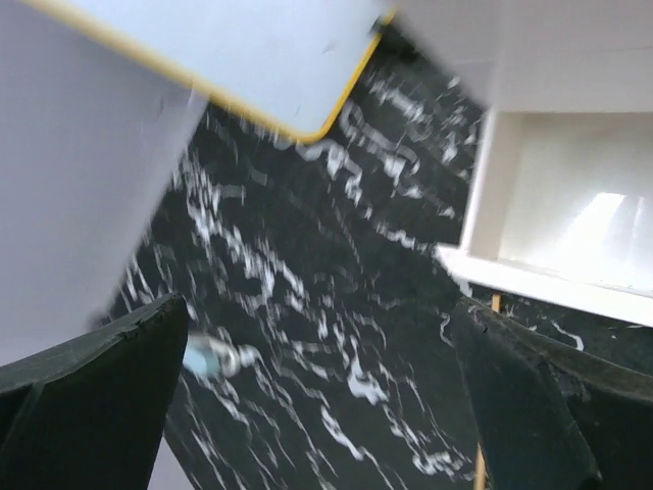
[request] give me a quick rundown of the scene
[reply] Two dark gripper fingers reach in from the bottom over a black surface with white marble-like veining. A white open box-like object sits on the right with a thin wooden stick near it, and a pale panel with coloured trim is at the top. There's also a small blurry pale teal and white object on the left.
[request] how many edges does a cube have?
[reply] 12 edges
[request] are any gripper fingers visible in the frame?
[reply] Yes, two at the bottom.
[request] How far off is the spot at pixel (450, 463) from whoever took this picture in cm? Leave out the unit.
[reply] 33
[request] How far is the spot at pixel (592, 436) to the spot seen at (615, 204) in cm? Leave out the unit.
[reply] 26
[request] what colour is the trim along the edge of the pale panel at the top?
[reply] The trim is yellow.
